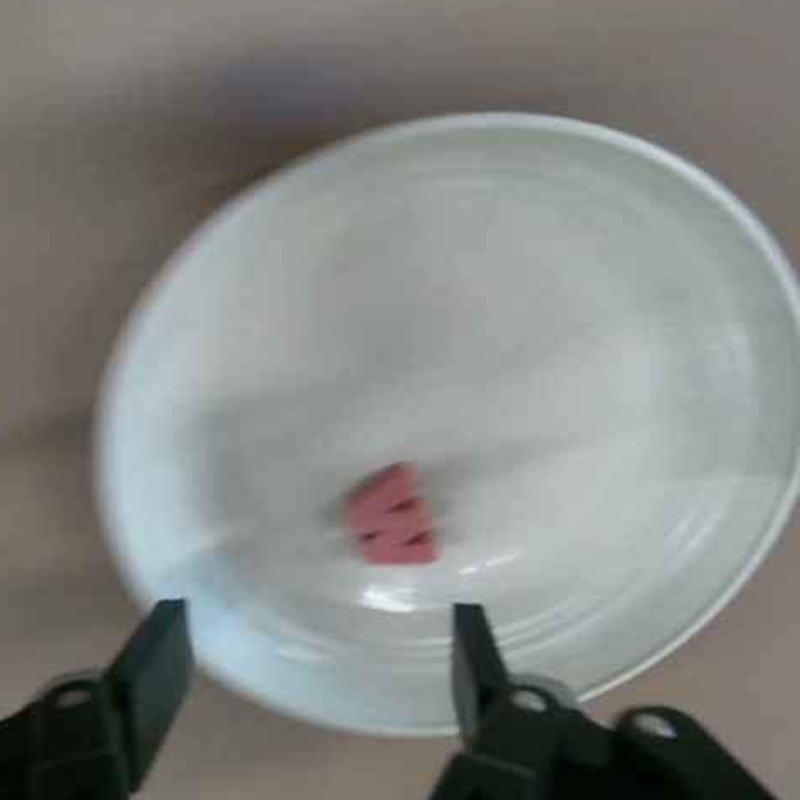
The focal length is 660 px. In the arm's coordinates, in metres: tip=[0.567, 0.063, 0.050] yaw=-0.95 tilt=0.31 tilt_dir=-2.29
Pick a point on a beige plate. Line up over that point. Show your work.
Beige plate: at (671, 203)
Going straight down, the gripper lands at: (320, 519)
Gap right in the picture ≈ 0.089 m
Gap up in the picture ≈ 0.097 m
Picture right, in the arm's axes = (cos(yaw), sin(yaw)) = (cos(-0.95), sin(-0.95)) = (0.582, -0.813)
Picture up, in the arm's axes = (-sin(yaw), cos(yaw)) = (0.813, 0.582)
Move = gap right × picture right + gap up × picture up = 0.089 × (0.582, -0.813) + 0.097 × (0.813, 0.582) = (0.131, -0.016) m
New position = tip + move = (0.567, 0.063) + (0.131, -0.016) = (0.698, 0.047) m
Length of the move = √(0.131² + (-0.016)²) = 0.132 m
Lined up to begin with (within 0.02 m)? 0.132 ≥ 0.02, so no
